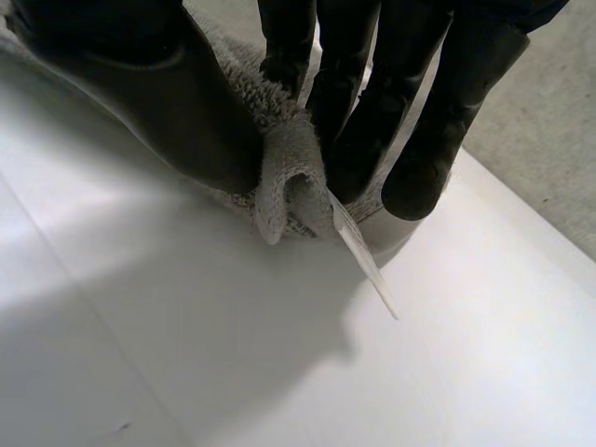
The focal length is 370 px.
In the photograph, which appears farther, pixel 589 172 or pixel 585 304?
pixel 589 172

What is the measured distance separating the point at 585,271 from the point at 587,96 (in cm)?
21.4

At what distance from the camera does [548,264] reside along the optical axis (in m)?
0.361

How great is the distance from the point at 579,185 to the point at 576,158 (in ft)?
0.116

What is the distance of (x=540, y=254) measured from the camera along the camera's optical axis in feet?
1.219

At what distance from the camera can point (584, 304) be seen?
0.334 m

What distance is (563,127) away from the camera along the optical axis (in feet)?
1.525

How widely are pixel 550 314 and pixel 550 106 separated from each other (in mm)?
321

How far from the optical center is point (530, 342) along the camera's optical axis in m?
0.223

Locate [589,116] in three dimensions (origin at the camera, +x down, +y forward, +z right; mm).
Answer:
(-128, 448, 364)

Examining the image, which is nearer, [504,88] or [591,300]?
[591,300]

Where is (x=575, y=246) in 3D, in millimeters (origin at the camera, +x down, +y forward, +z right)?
(34, 483, 374)

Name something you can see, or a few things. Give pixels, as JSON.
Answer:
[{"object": "white label", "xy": [364, 261]}]

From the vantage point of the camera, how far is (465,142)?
0.532m

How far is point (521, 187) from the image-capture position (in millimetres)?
508

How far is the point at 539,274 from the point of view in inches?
12.73

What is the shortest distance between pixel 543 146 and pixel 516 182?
0.056 meters
